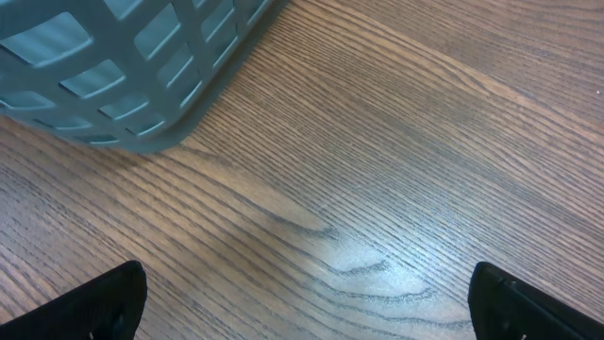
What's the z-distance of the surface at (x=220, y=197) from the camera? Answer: I'd estimate 200 millimetres.
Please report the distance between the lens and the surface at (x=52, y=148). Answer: Depth: 211 millimetres.
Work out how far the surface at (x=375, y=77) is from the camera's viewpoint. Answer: Its depth is about 229 millimetres.
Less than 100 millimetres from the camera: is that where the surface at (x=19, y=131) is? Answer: no
